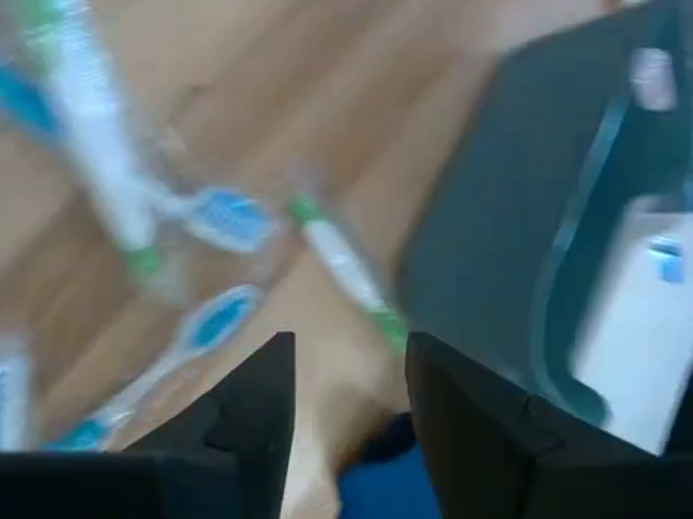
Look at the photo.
The scene depth at the green-tipped toothbrush seen at <342, 264> is 21 cm.
Along the optical axis, the spot at pixel <521, 124> is offset behind the spot at pixel <12, 199> by 11 cm.
The range from the camera to the spot at pixel <303, 91> is 19 cm.
